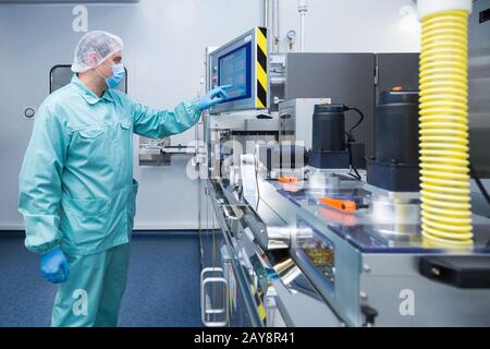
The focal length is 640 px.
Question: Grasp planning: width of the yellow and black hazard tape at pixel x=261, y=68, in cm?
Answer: roughly 4.1 cm

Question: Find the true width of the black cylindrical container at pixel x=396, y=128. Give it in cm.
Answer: Something like 12.2 cm.

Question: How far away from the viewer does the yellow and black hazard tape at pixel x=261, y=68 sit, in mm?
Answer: Somewhere near 2991 mm.

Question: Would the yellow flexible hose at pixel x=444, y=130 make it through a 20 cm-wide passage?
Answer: yes

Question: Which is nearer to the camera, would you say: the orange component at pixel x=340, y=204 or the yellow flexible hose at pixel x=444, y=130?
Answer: The yellow flexible hose sits closer.

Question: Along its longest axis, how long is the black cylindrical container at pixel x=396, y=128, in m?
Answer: Around 0.203 m, longest side.

